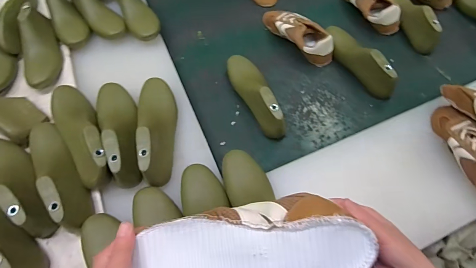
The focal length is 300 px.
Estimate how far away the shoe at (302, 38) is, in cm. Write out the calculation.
Opposite edges: (266, 11), (331, 62)
Physical span across the view ≈ 23.1 cm
Span in the image = sqrt((331 - 266)^2 + (62 - 11)^2) = 83 px
Distance from the camera = focal length * physical span / span in the image = 300 * 23.1 / 83 = 83.5 cm
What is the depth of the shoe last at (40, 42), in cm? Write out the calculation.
Opposite edges: (29, 4), (40, 90)
Physical span across the view ≈ 21.7 cm
Span in the image = sqrt((40 - 29)^2 + (90 - 4)^2) = 87 px
Distance from the camera = focal length * physical span / span in the image = 300 * 21.7 / 87 = 74.8 cm
